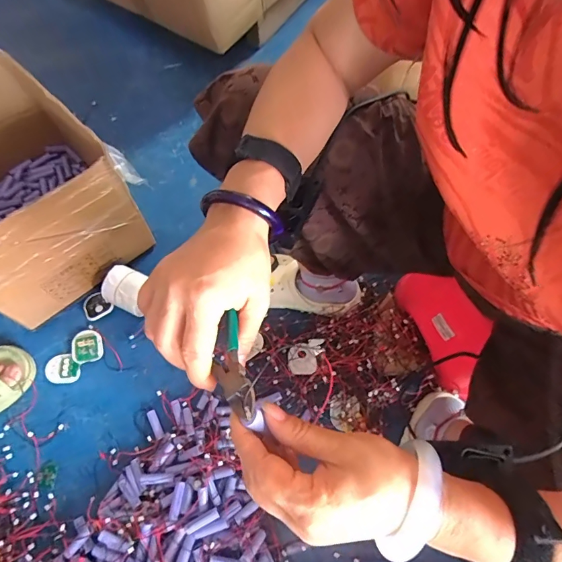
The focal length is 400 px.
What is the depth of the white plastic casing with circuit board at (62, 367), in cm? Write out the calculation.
Endpoints: (44, 369), (80, 369)
Physical span ≈ 6.4 cm
Apparent span = 80 − 44 = 36 px
Depth = focal length × physical span / apparent span = 400 × 6.4 / 36 = 71.1 cm
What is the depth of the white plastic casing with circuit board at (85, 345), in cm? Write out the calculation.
Endpoints: (87, 329), (87, 362)
Physical span ≈ 6.0 cm
Apparent span = 362 − 329 = 33 px
Depth = focal length × physical span / apparent span = 400 × 6.0 / 33 = 72.7 cm
